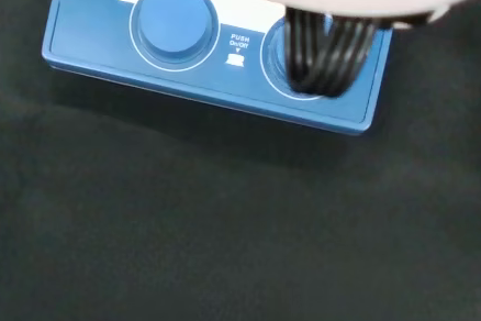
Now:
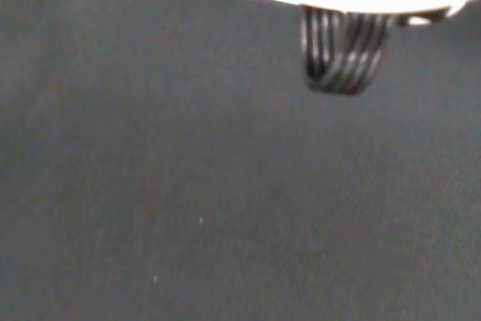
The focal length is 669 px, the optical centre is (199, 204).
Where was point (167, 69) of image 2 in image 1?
[122, 279]
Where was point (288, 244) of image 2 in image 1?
out of view
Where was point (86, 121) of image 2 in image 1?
out of view
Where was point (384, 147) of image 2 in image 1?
out of view
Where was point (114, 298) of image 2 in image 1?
out of view
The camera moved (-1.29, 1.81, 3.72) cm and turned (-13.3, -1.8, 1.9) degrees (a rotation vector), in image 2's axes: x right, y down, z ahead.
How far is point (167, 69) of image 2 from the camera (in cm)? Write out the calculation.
Match in image 1: (122, 279)
Lens distortion: small
With the camera's turn undone = (122, 279) rotated by (13.3, 1.8, -1.9) degrees = (143, 125)
Shift in y = 125 - 69 = 56 px
Pixels from centre = 125 - 204 = -79 px
Depth = (focal length * move down - pixels from centre * move ahead) / shift = (669 * 1.81 - (-79) * 3.72) / 56 = (1210.89 - (-293.88)) / 56 = 1504.77 / 56 = 26.9 cm
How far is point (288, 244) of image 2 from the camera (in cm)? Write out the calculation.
Match in image 1: out of view, so can't triangulate
Depth ~ 25.2 cm
